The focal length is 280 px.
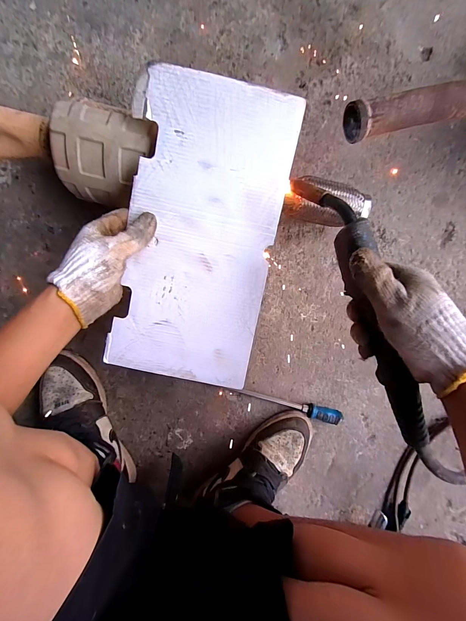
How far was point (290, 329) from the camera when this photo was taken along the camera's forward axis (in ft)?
1.62

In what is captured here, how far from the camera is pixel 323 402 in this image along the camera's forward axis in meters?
0.51

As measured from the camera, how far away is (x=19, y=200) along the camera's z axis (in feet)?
1.48

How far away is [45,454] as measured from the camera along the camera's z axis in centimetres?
17.4

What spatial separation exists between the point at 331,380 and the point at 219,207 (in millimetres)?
369

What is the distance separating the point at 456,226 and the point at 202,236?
46.4cm

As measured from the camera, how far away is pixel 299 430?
0.48 meters

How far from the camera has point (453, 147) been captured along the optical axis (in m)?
0.47

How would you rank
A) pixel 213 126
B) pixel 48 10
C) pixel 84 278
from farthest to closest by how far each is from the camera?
1. pixel 48 10
2. pixel 213 126
3. pixel 84 278

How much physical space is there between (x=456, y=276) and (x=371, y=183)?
0.751 feet

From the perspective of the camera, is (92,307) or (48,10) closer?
(92,307)

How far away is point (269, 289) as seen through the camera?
486 millimetres

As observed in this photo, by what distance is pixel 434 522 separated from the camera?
1.789 feet

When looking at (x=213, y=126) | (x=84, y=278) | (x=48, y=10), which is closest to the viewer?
(x=84, y=278)

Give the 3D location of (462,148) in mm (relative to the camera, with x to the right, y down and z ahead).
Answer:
(390, -277, 470)

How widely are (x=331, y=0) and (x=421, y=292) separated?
0.52m

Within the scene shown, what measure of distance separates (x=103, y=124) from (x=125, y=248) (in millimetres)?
160

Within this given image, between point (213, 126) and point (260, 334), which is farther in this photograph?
point (260, 334)

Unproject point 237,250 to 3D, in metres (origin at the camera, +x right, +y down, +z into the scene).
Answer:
(0.006, -0.073, 0.336)

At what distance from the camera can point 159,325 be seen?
0.34m

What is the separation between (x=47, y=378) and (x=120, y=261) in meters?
0.28

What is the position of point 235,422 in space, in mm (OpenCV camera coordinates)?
(5, 207, 509)
